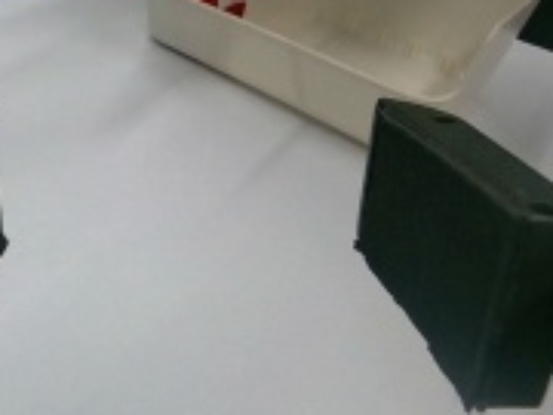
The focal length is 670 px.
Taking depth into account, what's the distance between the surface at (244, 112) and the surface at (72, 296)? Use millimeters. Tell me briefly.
About 183 mm apart.
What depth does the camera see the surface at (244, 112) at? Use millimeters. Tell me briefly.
433 mm or so.
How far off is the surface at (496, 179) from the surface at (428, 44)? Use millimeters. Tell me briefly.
The distance is about 437 mm.
